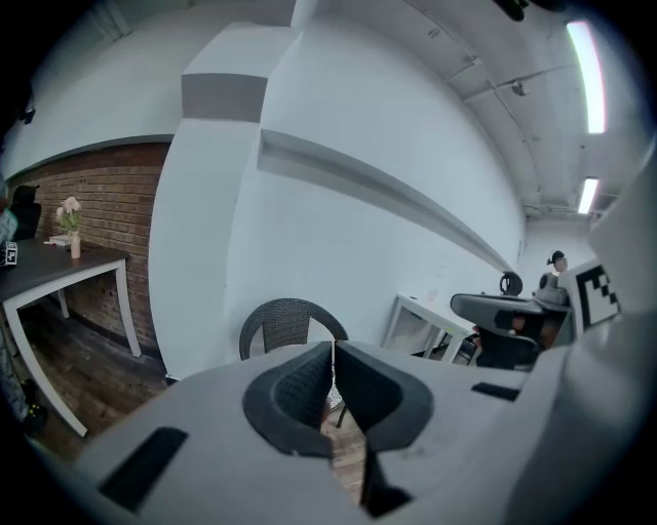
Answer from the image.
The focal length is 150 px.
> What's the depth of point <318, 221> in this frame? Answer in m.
0.866 meters
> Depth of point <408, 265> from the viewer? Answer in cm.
114.6 centimeters
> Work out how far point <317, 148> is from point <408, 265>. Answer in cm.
101.8 centimeters
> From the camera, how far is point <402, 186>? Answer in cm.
87.4 centimeters
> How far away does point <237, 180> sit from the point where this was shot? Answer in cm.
54.3 centimeters
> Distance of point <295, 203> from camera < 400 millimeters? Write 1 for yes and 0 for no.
0
